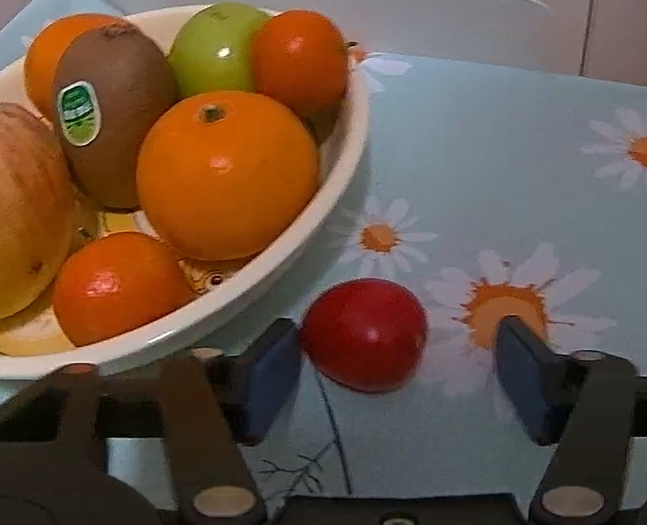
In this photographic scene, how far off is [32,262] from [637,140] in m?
0.226

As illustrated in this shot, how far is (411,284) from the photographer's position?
7.27 inches

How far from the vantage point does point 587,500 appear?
6.1 cm

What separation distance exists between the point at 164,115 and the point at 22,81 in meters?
0.130

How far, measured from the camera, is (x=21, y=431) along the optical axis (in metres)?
0.086

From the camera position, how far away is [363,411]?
158 mm

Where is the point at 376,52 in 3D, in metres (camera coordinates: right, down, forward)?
(0.024, -0.100, 0.268)

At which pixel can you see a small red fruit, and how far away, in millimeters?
(366, 332), 148 millimeters

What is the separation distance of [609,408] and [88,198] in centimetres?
18.4

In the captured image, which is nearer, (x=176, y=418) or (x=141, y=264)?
(x=176, y=418)

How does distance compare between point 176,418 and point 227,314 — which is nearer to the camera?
point 176,418

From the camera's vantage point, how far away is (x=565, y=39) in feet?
3.504

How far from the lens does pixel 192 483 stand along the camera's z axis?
7.0 cm

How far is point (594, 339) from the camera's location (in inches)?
6.34

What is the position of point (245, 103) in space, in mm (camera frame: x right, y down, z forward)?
(-24, -47, 173)

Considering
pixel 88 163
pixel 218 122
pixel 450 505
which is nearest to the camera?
pixel 450 505

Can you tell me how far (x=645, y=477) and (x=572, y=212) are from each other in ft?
0.327

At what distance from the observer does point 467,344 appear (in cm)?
16.7

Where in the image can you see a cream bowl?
(326, 195)
